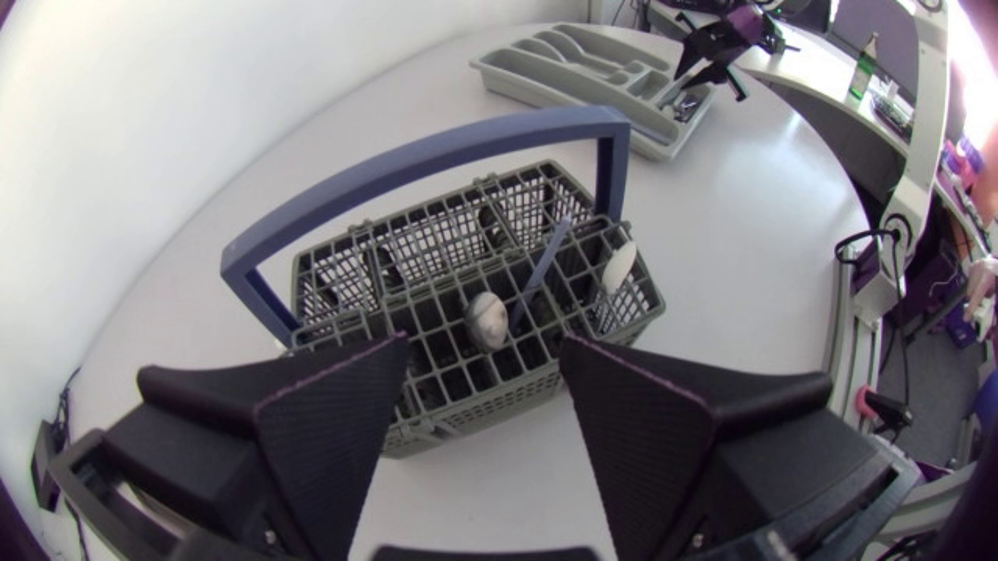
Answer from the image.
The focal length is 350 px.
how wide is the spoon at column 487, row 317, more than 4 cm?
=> No.
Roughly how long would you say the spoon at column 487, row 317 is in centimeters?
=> 3.1 cm.
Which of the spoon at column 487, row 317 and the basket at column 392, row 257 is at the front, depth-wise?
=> The spoon.
